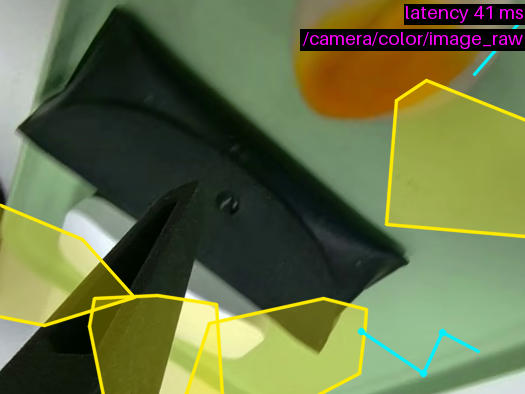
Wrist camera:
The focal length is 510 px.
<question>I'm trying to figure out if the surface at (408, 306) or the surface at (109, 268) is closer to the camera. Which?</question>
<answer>the surface at (109, 268)</answer>
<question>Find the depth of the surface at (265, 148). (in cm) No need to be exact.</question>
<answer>22 centimetres</answer>
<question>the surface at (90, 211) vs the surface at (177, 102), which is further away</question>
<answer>the surface at (90, 211)</answer>
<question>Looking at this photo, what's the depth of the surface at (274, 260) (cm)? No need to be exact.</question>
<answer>23 centimetres</answer>
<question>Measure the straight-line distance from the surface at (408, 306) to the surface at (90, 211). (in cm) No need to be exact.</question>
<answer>18 centimetres</answer>
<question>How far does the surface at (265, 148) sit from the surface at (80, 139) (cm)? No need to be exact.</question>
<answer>8 centimetres</answer>
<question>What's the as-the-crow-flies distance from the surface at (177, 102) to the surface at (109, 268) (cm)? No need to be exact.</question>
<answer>13 centimetres</answer>
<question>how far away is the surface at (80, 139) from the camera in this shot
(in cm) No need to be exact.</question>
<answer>23 centimetres</answer>
